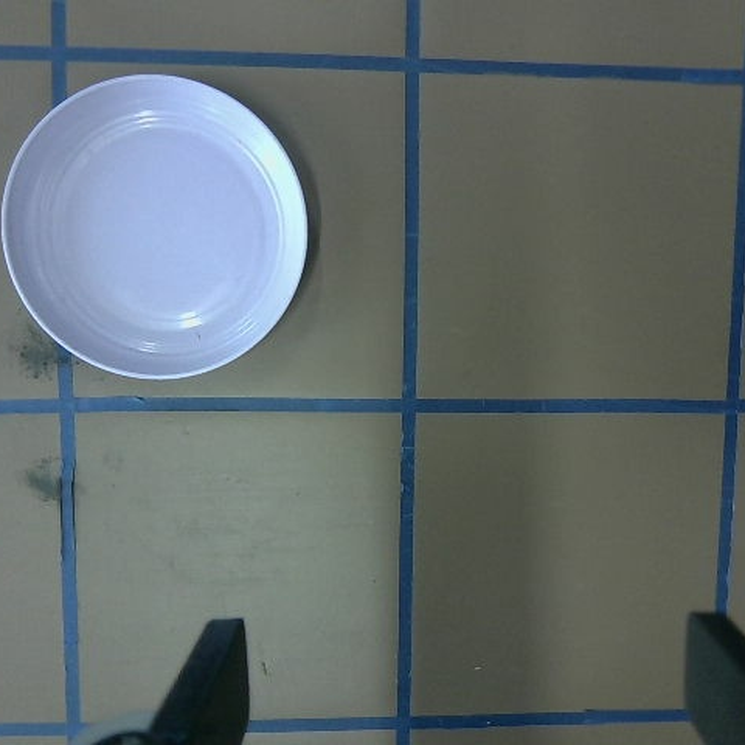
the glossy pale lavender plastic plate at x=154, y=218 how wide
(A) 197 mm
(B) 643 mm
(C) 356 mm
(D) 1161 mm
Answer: A
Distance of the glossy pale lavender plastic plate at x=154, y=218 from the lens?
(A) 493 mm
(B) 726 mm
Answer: A
